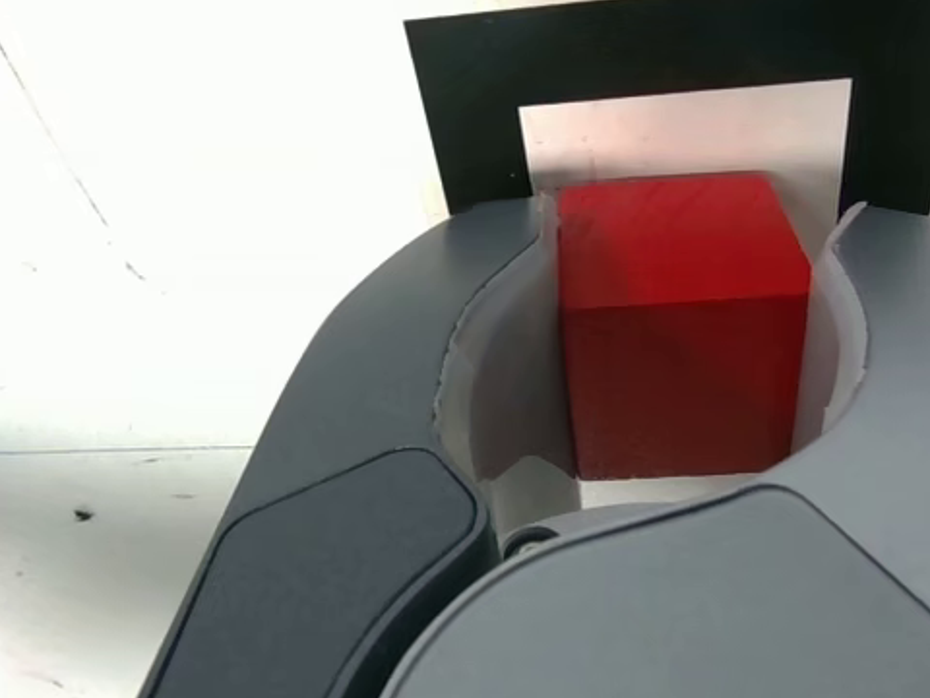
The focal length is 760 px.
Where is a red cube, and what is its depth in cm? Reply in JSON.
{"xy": [686, 322], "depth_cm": 11.5}
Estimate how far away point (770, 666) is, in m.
0.053
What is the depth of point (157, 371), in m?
0.193
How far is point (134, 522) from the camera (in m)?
0.234
